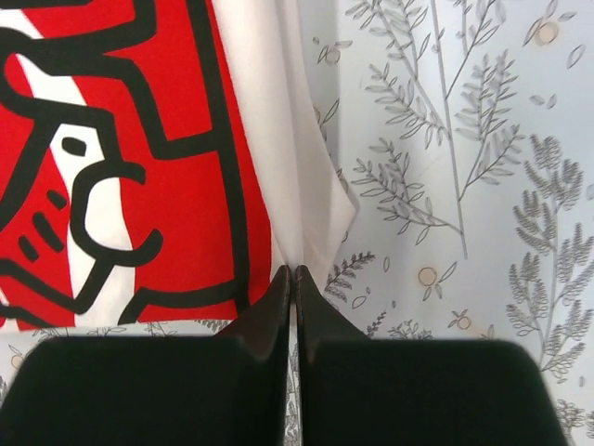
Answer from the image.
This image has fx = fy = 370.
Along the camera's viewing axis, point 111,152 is 13.4 centimetres out.
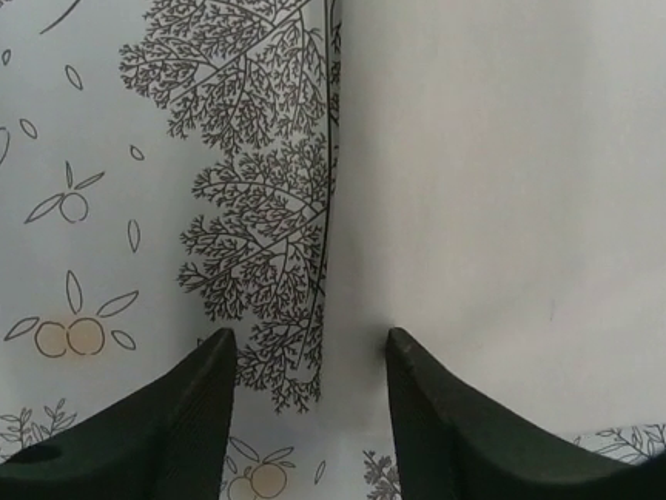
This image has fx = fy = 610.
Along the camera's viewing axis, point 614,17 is 15.5 centimetres out.
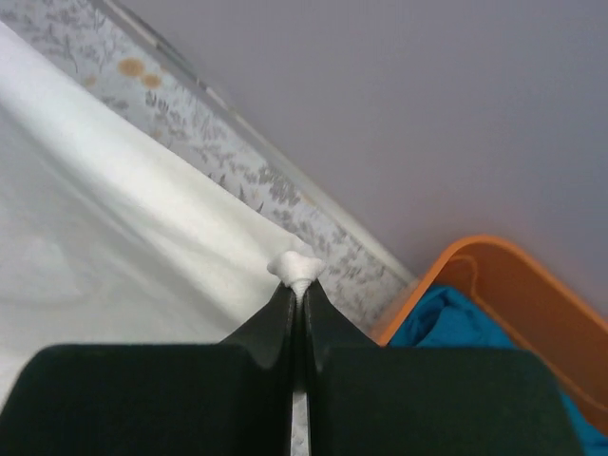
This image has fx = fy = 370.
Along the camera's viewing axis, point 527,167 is 35.4 centimetres out.
